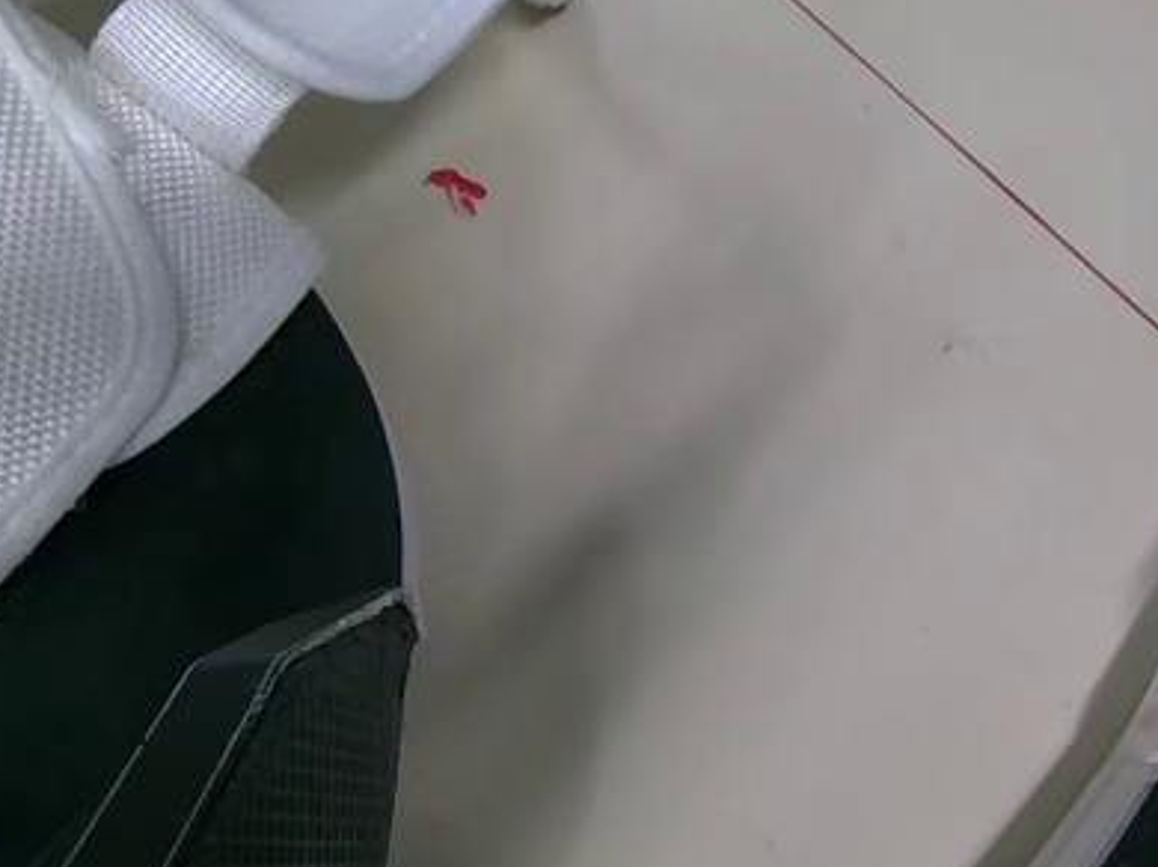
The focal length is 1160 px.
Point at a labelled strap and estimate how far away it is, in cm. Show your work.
Location: (212, 90)
Edge pixels: (161, 115), (220, 37)
Span in pixels = √((220 − 161)² + (115 − 37)²) = 98 px
Real span ≈ 1.3 cm
Depth = focal length × real span ÷ span in pixels = 1160 × 1.3 ÷ 98 = 15.4 cm
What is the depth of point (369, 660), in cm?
9.2
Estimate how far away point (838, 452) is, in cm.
26.2
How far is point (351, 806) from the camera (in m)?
0.086
